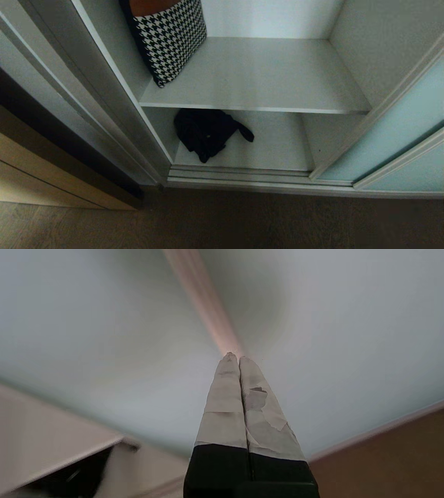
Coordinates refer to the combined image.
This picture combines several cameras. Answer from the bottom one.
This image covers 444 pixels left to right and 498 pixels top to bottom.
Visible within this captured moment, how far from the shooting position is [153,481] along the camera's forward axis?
89.4cm

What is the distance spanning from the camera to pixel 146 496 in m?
0.863

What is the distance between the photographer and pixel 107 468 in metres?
0.954

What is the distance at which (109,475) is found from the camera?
93.8 centimetres

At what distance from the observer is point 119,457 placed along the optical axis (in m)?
0.965

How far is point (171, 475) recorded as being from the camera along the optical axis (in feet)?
2.924

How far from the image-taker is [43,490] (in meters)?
0.836

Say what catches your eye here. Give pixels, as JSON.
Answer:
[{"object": "teal glass", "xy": [83, 333]}, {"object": "pale frame bar", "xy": [205, 298]}]
